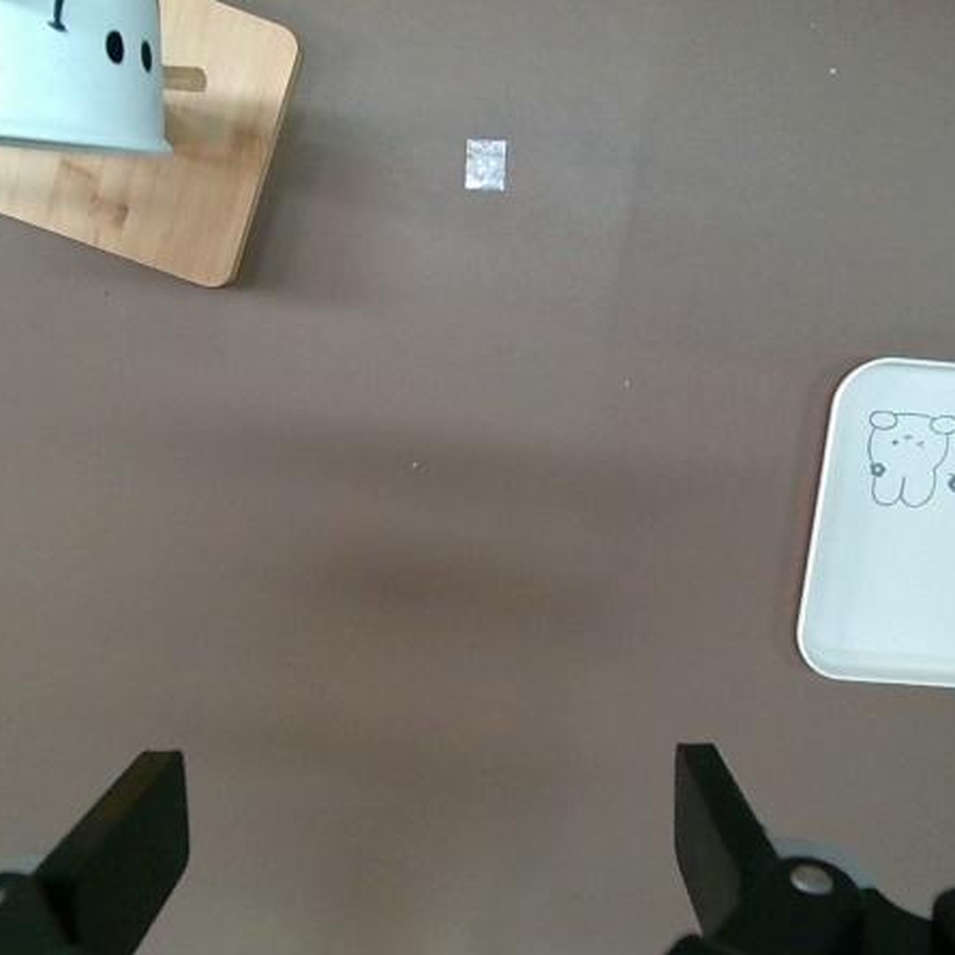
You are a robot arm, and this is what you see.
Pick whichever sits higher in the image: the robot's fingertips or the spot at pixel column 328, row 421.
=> The spot at pixel column 328, row 421 is higher in the image.
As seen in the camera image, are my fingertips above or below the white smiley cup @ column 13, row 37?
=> In the camera image, the fingertips are below the white smiley cup @ column 13, row 37.
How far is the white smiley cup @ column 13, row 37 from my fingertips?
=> I estimate 22.6cm.
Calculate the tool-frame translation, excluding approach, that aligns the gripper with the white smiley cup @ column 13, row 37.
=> You'd move 12.3cm left and 17.2cm up.
